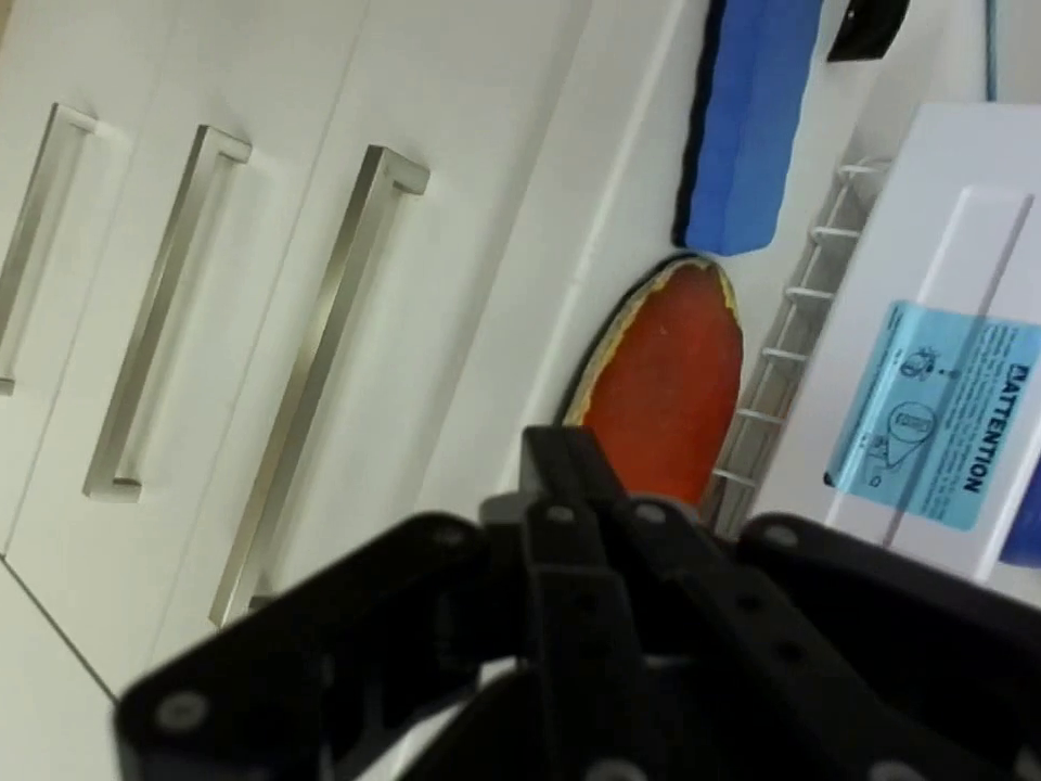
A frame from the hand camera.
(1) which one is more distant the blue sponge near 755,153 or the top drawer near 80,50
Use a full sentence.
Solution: Between the blue sponge near 755,153 and the top drawer near 80,50, the one lying at greater depth is the top drawer.
